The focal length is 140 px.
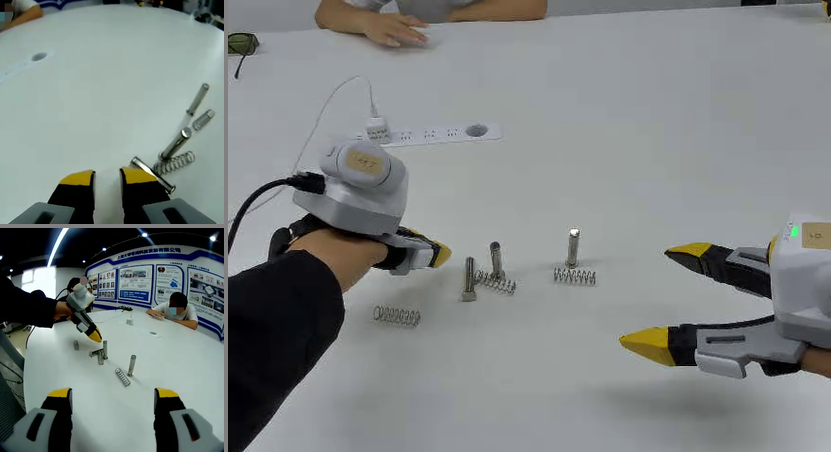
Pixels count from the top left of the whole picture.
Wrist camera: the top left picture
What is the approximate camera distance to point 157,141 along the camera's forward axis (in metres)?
0.172

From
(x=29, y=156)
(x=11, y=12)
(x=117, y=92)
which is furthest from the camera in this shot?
(x=11, y=12)

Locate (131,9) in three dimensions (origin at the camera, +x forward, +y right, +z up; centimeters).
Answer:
(77.5, 14.6, 70.0)

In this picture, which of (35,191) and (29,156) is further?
(29,156)

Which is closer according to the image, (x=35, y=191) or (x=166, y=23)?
(x=35, y=191)

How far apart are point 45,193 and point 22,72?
250 mm

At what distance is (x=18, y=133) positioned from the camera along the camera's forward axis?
0.164 m

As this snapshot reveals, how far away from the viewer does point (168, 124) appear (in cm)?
18.9

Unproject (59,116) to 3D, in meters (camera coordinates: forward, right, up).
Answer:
(0.188, -0.074, -0.007)

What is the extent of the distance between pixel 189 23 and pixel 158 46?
671 millimetres

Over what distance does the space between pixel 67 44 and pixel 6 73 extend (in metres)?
0.181

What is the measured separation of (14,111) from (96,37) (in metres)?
0.311

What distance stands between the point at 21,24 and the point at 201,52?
2.913 feet

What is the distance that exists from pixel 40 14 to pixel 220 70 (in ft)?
3.021

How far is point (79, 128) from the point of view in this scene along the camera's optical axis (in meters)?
0.178

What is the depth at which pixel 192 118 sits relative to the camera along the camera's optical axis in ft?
0.649

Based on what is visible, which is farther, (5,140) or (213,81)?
(213,81)

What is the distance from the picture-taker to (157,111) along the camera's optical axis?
0.203 meters

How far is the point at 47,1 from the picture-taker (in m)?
1.346

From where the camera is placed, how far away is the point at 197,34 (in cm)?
54.2

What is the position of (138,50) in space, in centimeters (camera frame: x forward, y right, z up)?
(32.7, 6.9, 15.4)

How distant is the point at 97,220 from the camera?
0.110 metres

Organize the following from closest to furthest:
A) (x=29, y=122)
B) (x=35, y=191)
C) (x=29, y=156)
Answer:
(x=35, y=191) → (x=29, y=156) → (x=29, y=122)
